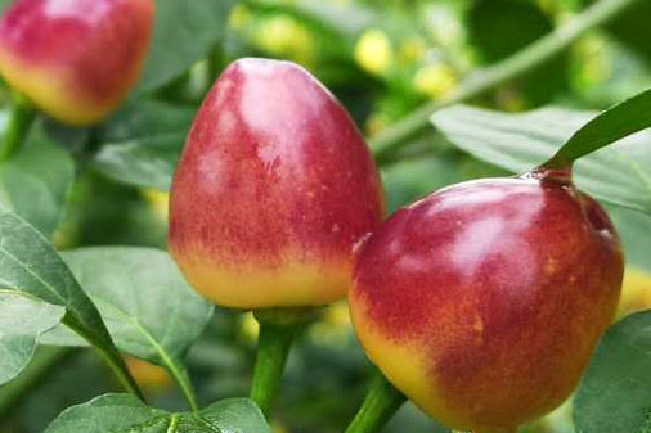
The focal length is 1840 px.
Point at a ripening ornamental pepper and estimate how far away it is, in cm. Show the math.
Location: (489, 300)
Edge pixels: (394, 384), (597, 204)
Size in pixels = √((597 - 394)² + (384 - 204)²) = 271 px
Physical size ≈ 2.3 cm
Depth = focal length × physical size / size in pixels = 1840 × 2.3 / 271 = 15.6 cm
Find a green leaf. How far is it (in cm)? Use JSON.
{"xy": [602, 172], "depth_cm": 18.6}
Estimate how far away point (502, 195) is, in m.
0.160
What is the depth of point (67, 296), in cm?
16.2
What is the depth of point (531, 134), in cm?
17.6
